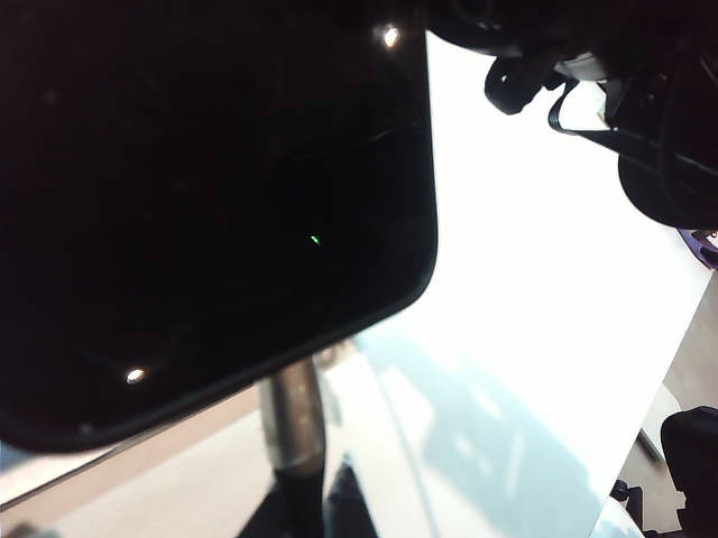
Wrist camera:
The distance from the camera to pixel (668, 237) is 86 cm.
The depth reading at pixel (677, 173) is 17 cm.
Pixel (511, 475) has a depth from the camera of 33 cm.
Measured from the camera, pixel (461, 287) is 40 cm away.
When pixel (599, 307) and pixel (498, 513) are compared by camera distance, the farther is pixel (599, 307).
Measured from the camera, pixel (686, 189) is 17 cm away.
